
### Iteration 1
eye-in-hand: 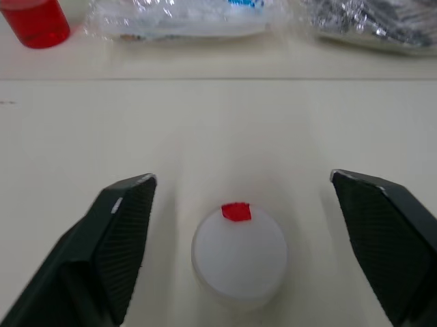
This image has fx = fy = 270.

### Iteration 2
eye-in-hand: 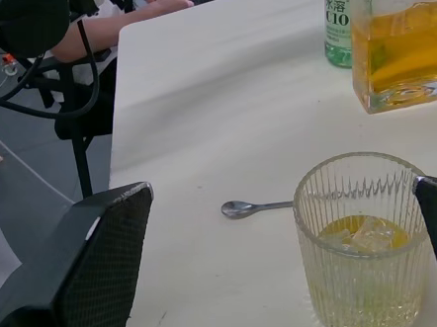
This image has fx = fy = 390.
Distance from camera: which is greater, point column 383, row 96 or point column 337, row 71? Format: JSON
{"estimate": "point column 337, row 71"}
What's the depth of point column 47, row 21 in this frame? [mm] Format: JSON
{"estimate_mm": 300}
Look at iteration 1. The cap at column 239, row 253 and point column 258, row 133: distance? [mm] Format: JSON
{"estimate_mm": 72}
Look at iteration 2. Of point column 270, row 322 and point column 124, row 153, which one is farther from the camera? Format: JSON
{"estimate": "point column 124, row 153"}
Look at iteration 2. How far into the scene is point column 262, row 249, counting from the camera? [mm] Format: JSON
{"estimate_mm": 279}
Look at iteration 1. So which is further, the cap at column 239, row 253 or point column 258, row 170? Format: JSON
{"estimate": "point column 258, row 170"}
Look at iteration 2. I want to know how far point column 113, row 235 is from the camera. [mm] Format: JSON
{"estimate_mm": 76}
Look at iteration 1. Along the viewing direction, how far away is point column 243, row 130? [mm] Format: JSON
{"estimate_mm": 147}
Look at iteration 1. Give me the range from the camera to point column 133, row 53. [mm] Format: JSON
{"estimate_mm": 190}
